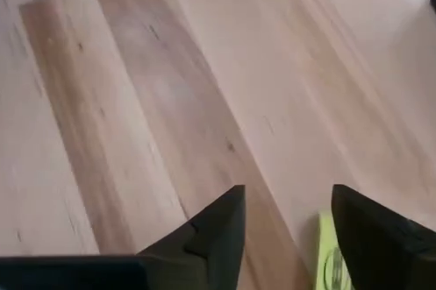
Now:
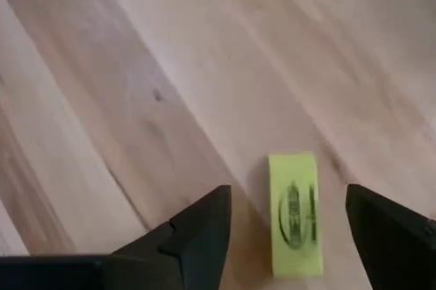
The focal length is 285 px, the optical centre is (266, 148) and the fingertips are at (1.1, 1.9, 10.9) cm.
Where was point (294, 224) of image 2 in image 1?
[336, 281]
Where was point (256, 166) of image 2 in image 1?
[307, 221]
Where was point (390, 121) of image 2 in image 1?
[424, 195]
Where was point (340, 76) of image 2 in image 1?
[386, 151]
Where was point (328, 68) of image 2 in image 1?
[377, 143]
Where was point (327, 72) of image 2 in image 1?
[376, 146]
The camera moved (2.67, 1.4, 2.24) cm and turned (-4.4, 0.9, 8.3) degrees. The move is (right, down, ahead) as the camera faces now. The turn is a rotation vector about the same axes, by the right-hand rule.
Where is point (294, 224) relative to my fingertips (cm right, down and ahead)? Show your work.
Same point in image 1: (336, 281)
Lens distortion: small
Corrected for the turn = (336, 281) rotated by (4.4, -0.9, -8.3) degrees = (345, 244)
Parallax in x = 345 − 294 = 51 px
Pixels from centre = 345 − 266 = 79 px
Depth = (focal length × move right − pixels from centre × move ahead) ÷ parallax = (285 × 2.67 − 79 × 2.24) ÷ 51 = (760.95 − 176.96) ÷ 51 = 583.99 ÷ 51 = 11.5 cm
Right of the camera = (x − centre x) × depth ÷ focal length = (294 − 266) × 11.5 ÷ 285 = 1.1 cm
Down from the camera = (y − centre y) × depth ÷ focal length = (224 − 148) × 11.5 ÷ 285 = 3.1 cm
From the fingertips = (right, down, depth) − fingertips = (1.1, 3.1, 11.5) − (1.1, 1.9, 10.9) = (0.0, 1.2, 0.6) cm
Between the fingers? maybe
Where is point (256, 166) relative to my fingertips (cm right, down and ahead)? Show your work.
Same point in image 1: (307, 221)
Lens distortion: small
Corrected for the turn = (307, 221) rotated by (4.4, -0.9, -8.3) degrees = (310, 192)
Parallax in x = 310 − 256 = 54 px
Pixels from centre = 310 − 266 = 44 px
Depth = (focal length × move right − pixels from centre × move ahead) ÷ parallax = (285 × 2.67 − 44 × 2.24) ÷ 54 = (760.95 − 98.56) ÷ 54 = 662.39 ÷ 54 = 12.3 cm
Right of the camera = (x − centre x) × depth ÷ focal length = (256 − 266) × 12.3 ÷ 285 = -0.4 cm
Down from the camera = (y − centre y) × depth ÷ focal length = (166 − 148) × 12.3 ÷ 285 = 0.8 cm
From the fingertips = (right, down, depth) − fingertips = (-0.4, 0.8, 12.3) − (1.1, 1.9, 10.9) = (-1.5, -1.1, 1.4) cm
Between the fingers? no
